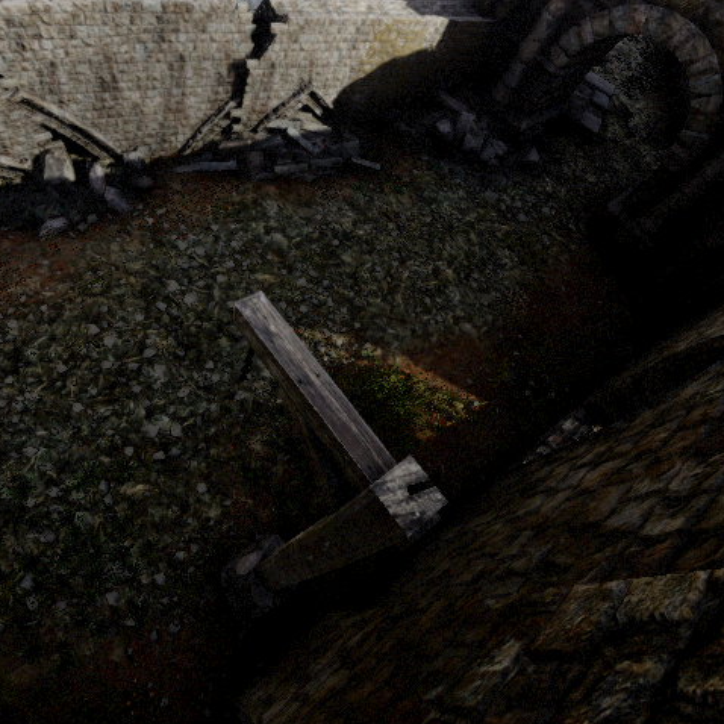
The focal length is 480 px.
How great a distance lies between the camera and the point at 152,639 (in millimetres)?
5852

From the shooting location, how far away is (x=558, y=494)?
504cm

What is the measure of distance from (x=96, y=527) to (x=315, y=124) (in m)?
8.18

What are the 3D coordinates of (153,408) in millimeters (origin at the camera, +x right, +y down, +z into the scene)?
(-3026, 631, 6880)

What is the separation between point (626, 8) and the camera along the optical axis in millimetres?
8886

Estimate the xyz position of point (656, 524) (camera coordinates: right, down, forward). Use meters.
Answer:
(1.83, 0.99, 3.31)

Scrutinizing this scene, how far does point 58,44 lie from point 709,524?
906 cm

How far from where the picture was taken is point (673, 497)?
348cm

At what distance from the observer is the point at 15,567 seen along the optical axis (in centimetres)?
570

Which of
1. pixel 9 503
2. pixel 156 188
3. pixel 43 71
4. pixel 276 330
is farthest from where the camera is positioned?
pixel 156 188

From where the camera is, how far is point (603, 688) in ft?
5.34

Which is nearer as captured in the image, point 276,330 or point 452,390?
point 276,330

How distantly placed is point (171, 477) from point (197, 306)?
2.72 metres

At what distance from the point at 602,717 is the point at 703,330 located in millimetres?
7266

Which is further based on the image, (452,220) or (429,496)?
(452,220)

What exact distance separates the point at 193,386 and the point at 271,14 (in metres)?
6.61

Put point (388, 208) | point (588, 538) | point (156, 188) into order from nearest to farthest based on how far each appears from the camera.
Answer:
1. point (588, 538)
2. point (156, 188)
3. point (388, 208)

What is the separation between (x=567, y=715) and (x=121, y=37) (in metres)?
8.99

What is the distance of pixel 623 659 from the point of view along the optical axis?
5.51 feet

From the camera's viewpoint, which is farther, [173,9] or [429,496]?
[173,9]

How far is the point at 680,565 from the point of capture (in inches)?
107

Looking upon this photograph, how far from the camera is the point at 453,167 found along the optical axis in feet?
35.7

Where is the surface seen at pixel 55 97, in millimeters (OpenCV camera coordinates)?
(-4847, -4181, 6919)
